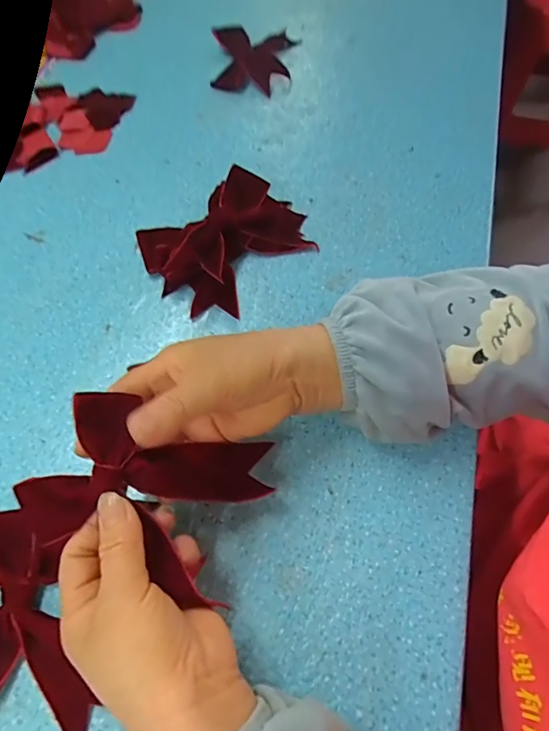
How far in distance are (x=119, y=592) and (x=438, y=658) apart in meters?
0.19

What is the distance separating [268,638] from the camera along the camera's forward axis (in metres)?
0.28

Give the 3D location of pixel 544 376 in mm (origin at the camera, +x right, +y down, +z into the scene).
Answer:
(168, 7, 295)

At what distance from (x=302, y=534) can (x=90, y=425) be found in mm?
152

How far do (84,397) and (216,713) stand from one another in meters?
0.17

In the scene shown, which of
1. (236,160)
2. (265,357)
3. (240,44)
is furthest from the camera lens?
(240,44)

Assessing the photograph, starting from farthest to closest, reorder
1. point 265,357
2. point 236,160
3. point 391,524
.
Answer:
point 236,160 → point 391,524 → point 265,357

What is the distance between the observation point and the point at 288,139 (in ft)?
1.65

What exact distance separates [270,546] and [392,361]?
0.473ft

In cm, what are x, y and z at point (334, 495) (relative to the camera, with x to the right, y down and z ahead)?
(4.1, 8.9, 32.3)

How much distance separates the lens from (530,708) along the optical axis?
0.28m

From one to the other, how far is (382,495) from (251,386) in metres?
0.12

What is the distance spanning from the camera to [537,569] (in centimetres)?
25.1

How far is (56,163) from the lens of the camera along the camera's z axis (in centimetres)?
49.9

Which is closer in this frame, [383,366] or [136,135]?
[383,366]

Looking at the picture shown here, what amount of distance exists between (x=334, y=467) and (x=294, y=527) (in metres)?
0.05

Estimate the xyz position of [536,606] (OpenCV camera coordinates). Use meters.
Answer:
(0.135, 0.124, 0.244)

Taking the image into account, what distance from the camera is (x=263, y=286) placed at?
0.41 metres

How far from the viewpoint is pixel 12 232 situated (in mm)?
454

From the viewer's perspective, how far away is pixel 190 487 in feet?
0.91

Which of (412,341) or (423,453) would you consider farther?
(423,453)

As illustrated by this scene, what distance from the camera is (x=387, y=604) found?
290mm

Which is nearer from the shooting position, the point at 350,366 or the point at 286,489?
the point at 350,366
